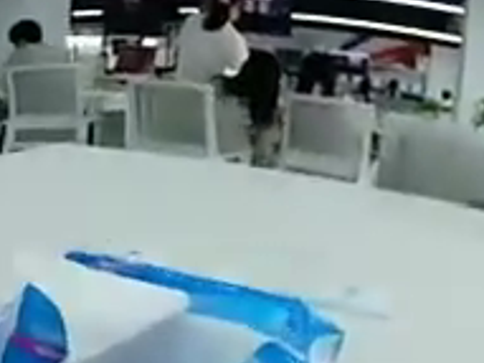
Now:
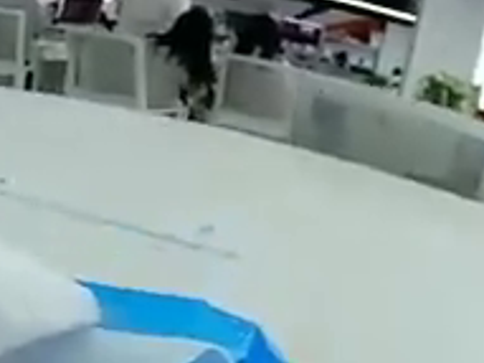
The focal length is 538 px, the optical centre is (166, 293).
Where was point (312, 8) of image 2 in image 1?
[357, 38]
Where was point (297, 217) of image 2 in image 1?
[416, 268]
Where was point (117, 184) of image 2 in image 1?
[240, 247]
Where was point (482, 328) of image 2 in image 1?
out of view
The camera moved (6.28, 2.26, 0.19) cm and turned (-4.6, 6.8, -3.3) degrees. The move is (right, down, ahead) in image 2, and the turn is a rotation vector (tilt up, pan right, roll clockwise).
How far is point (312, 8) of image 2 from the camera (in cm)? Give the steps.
In image 1: (357, 38)
Lens distortion: too large to triangulate
Depth ≈ 444.2 cm
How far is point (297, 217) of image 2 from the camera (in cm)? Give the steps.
In image 1: (416, 268)
Lens distortion: too large to triangulate
Depth ≈ 52.9 cm
